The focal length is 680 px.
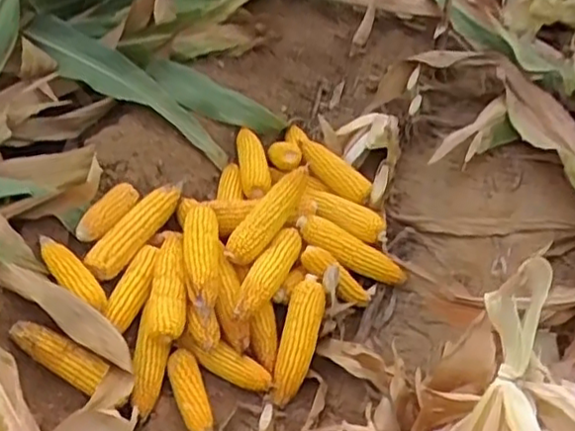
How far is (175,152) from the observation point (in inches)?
48.84

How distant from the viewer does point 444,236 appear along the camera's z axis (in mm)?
1278

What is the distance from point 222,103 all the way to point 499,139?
0.535m

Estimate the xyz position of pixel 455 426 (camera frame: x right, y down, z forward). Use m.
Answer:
(0.186, 0.234, 0.762)

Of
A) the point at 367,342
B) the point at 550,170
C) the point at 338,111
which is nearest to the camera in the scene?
the point at 367,342

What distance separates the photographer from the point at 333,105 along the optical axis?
1509mm

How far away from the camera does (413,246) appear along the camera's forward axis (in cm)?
127.6

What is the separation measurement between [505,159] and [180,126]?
625 millimetres

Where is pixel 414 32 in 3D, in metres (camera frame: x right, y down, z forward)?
(0.333, -0.483, 1.806)

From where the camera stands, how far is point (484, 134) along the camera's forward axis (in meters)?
1.278

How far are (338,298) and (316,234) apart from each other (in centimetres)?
11.9

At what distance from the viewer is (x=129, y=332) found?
1.019m

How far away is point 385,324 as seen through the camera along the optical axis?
3.755 ft

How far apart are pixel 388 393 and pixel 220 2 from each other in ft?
2.923

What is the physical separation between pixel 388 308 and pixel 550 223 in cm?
34.1

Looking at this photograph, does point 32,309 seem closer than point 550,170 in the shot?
Yes

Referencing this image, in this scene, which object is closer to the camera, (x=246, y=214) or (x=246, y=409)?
(x=246, y=409)

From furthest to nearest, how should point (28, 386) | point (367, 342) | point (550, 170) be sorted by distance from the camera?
point (550, 170)
point (367, 342)
point (28, 386)

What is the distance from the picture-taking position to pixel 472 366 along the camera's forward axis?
0.781 m

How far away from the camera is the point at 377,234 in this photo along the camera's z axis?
46.20 inches

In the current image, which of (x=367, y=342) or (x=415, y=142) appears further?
(x=415, y=142)

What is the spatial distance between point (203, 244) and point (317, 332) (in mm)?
224

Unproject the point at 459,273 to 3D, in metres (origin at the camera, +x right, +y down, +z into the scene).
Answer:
(0.304, 0.102, 1.214)
